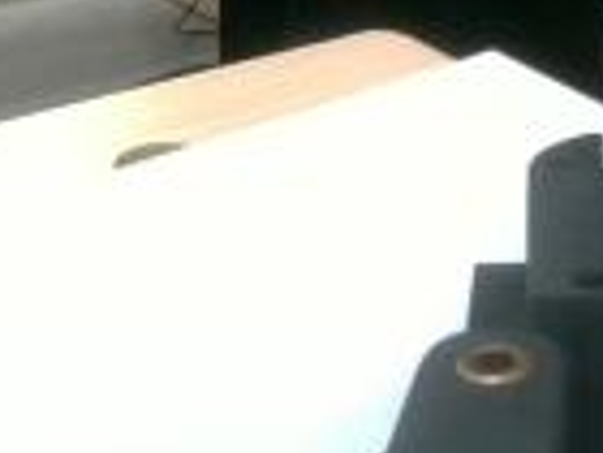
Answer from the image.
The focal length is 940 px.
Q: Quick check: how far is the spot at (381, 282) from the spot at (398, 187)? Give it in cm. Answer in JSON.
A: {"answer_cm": 8.1}
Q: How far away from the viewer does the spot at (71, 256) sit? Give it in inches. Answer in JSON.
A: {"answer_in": 16.7}
